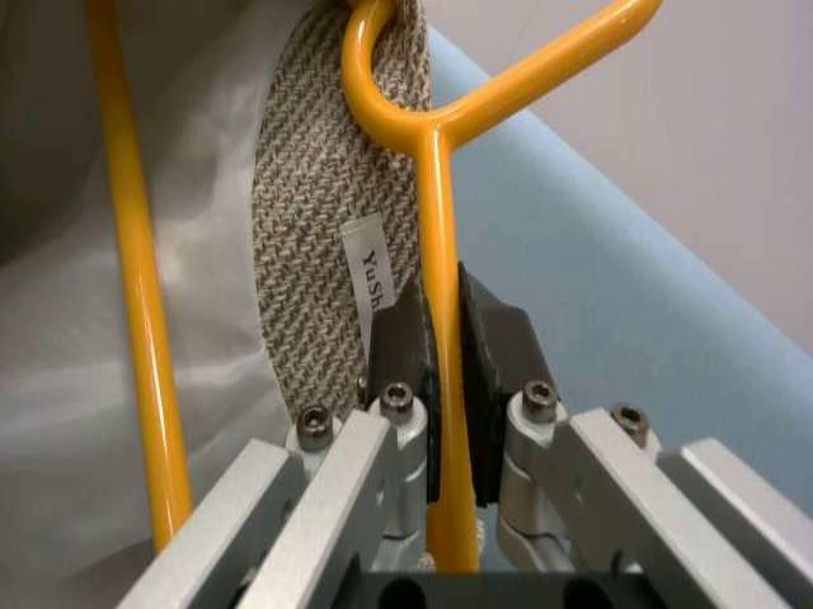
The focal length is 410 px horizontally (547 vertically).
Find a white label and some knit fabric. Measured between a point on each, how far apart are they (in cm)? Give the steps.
White label: pixel (362, 235), depth ~ 15.3 cm
Knit fabric: pixel (323, 176), depth ~ 15.1 cm
Offset across the image ~ 2.1 cm
Depth offset = 15.3 - 15.1 = 0.2 cm
Distance = sqrt(offset across the image**2 + depth offset**2) = sqrt(2.1**2 + 0.2**2) = 2.1 cm
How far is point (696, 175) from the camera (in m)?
0.526
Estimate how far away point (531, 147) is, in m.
0.493
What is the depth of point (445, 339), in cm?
11.7
